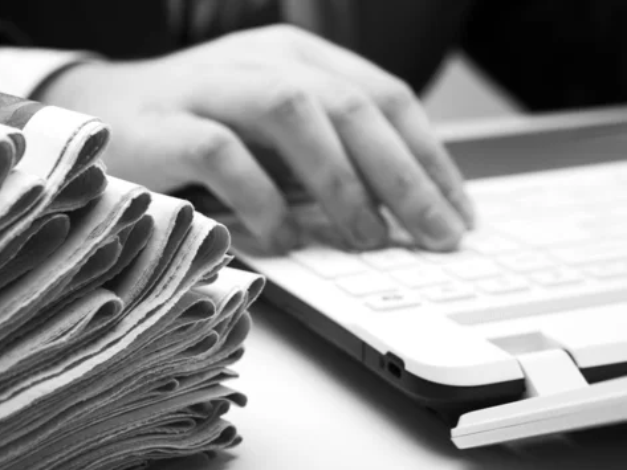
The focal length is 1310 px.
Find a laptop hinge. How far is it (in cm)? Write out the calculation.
Position in the image: (549, 372)
Edges: (522, 368), (585, 379)
Span in the image = sqrt((585 - 522)**2 + (379 - 368)**2) = 64 px
True span ~ 2.0 cm
Distance = focal length * true span / span in the image = 1310 * 2.0 / 64 = 40.9 cm
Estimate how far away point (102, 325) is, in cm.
37.6
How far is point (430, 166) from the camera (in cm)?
55.5
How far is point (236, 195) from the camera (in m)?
0.521
